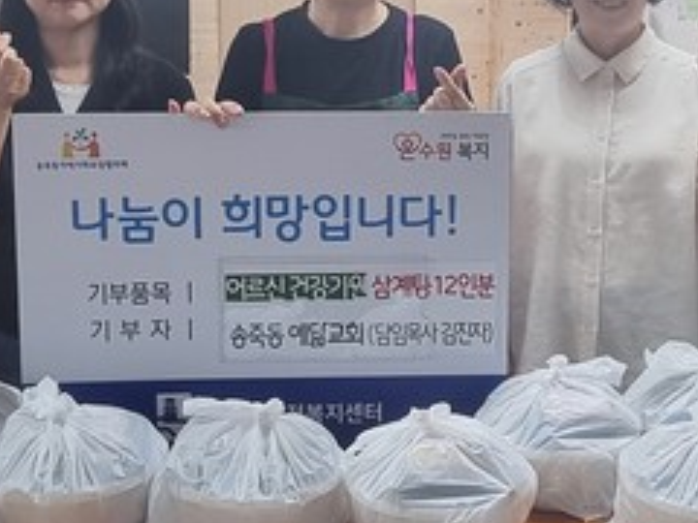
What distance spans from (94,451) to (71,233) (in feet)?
1.09

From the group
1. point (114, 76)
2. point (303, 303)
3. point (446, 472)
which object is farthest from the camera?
point (114, 76)

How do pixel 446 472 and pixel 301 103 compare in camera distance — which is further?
pixel 301 103

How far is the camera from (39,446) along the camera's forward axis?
1220mm

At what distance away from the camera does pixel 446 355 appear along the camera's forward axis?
4.69 feet

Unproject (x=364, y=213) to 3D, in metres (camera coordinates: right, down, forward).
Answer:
(0.02, -0.07, 1.40)

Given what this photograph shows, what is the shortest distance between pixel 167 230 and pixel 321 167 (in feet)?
0.76

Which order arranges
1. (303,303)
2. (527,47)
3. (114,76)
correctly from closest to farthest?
(303,303) → (114,76) → (527,47)

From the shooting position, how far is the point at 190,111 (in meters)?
1.41

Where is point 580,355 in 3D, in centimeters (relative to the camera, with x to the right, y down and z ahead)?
(38, 15, 161)

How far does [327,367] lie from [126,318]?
289 mm

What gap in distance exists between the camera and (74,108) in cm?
166

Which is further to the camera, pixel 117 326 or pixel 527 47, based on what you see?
pixel 527 47

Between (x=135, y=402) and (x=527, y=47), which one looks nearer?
(x=135, y=402)

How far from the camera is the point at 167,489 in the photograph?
3.93 feet

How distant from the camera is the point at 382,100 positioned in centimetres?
176

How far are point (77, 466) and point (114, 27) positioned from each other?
0.83m

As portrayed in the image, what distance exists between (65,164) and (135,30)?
1.42 feet

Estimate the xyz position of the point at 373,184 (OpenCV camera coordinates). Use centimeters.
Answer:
(4, -11, 140)

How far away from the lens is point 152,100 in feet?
5.53

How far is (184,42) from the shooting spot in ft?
23.4

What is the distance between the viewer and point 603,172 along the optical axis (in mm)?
1576

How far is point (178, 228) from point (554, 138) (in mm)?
629
